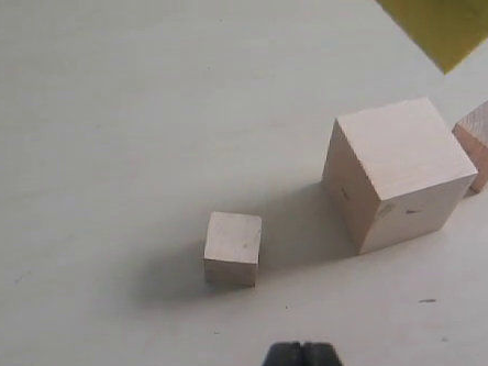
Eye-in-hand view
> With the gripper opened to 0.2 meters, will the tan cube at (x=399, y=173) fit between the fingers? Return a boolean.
True
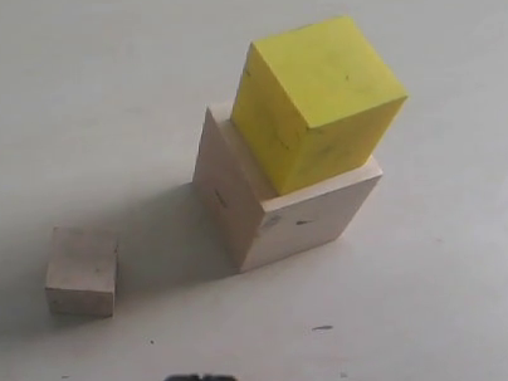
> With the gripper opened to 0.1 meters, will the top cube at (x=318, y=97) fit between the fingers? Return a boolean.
True
